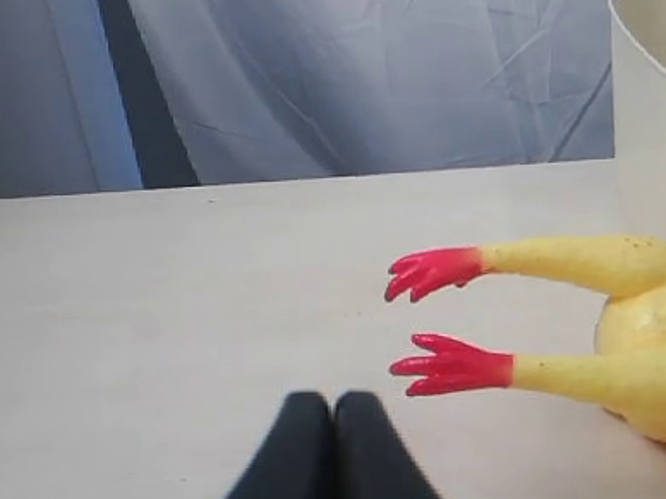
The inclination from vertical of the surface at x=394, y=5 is 7°.
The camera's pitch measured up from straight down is 62°.
